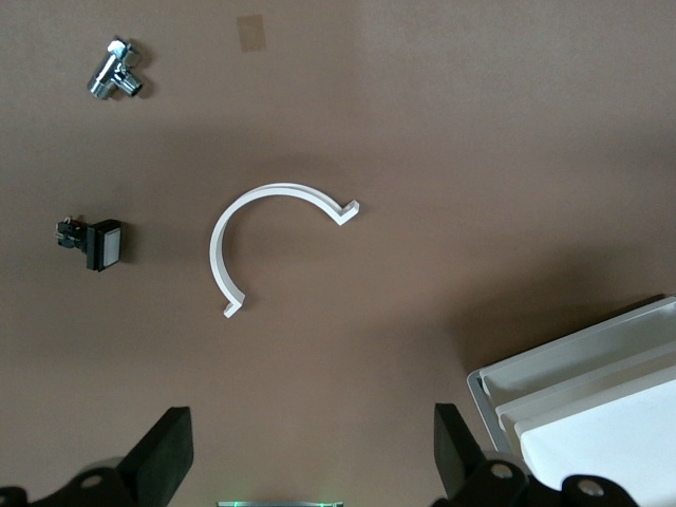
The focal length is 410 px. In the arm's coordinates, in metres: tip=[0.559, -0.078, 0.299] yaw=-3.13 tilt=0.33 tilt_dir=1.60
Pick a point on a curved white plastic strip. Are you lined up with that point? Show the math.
Curved white plastic strip: pixel (303, 192)
Where the gripper would land: (327, 208)
Offset right in the picture: about -0.024 m
Offset up in the picture: about 0.016 m
Picture right, in the arm's axes = (cos(yaw), sin(yaw)) = (cos(-3.13), sin(-3.13)) = (-1.000, -0.012)
Picture up, in the arm's axes = (-sin(yaw), cos(yaw)) = (0.012, -1.000)
Move = offset right * picture right + offset up * picture up = -0.024 * (-1.000, -0.012) + 0.016 * (0.012, -1.000) = (0.024, -0.016) m
Target = tip + move = (0.559, -0.078) + (0.024, -0.016) = (0.583, -0.094) m
Distance to move = sqrt(0.024^2 + (-0.016)^2) = 0.029 m
Lined up (within 0.02 m)? 0.029 >= 0.02, so no
